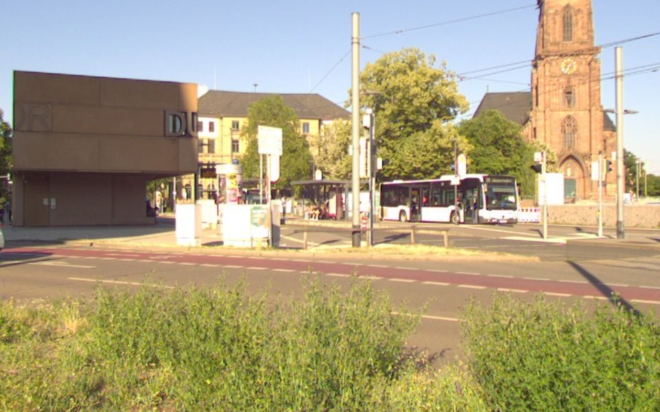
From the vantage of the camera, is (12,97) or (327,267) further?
(12,97)

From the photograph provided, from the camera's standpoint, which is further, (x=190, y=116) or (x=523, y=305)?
(x=190, y=116)

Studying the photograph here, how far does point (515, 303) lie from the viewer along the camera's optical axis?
33.7 ft

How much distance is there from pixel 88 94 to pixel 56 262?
18.7 meters

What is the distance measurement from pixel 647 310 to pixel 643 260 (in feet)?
31.8

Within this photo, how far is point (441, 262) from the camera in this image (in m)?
16.7

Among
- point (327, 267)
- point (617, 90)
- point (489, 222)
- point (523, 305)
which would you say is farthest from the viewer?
point (489, 222)

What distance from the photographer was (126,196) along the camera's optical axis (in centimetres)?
3862

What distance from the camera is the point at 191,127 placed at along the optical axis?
36522mm

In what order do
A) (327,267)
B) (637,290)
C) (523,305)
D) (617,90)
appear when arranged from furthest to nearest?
1. (617,90)
2. (327,267)
3. (637,290)
4. (523,305)

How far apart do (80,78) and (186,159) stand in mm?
6646

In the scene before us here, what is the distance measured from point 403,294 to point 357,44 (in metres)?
12.0

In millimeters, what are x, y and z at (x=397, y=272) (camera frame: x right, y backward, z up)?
(1394, -14352, -1328)

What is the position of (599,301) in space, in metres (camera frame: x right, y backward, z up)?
(4.03, -10.48, -1.38)

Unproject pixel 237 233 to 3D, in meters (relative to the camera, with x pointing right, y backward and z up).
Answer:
(-2.84, -20.89, -0.82)

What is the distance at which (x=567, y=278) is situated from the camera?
44.8ft

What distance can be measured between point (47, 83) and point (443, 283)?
2710cm

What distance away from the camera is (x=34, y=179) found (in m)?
36.2

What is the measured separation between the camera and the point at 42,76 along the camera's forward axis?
3300 centimetres

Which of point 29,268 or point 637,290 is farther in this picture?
point 29,268

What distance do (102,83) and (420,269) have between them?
24.6m

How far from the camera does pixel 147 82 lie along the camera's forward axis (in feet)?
115

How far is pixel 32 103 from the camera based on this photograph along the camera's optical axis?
32.8 meters
